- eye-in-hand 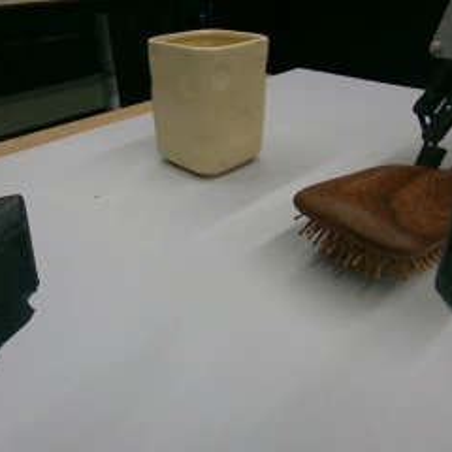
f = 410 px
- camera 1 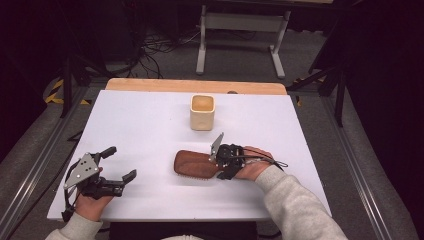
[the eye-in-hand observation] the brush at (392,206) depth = 0.246 m
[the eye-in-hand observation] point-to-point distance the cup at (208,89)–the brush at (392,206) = 0.163 m
